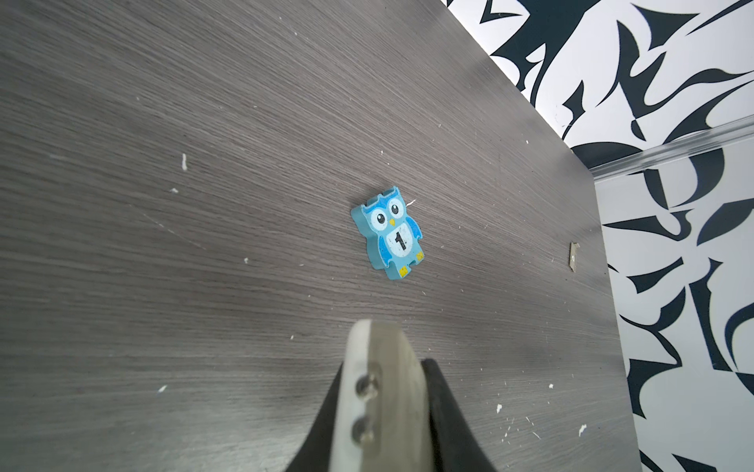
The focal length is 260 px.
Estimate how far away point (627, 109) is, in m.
0.59
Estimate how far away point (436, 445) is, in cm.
6.6
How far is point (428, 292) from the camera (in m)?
0.27
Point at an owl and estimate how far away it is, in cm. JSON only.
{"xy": [391, 231], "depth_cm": 23.1}
